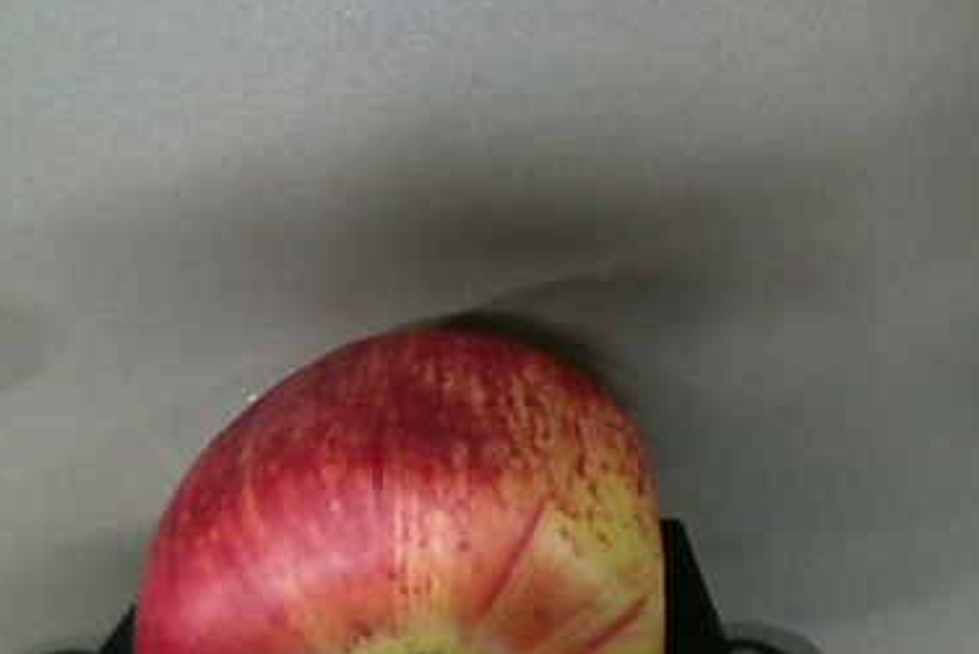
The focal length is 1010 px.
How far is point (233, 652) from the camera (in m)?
0.108
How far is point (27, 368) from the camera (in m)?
0.166
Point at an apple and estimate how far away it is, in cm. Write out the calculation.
Position in the image: (402, 587)
Opposite edges: (147, 565), (662, 565)
Size in pixels = 662 − 147 = 515 px
Real size ≈ 6.0 cm
Depth = focal length × real size / size in pixels = 1010 × 6.0 / 515 = 11.8 cm
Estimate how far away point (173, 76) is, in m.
0.158
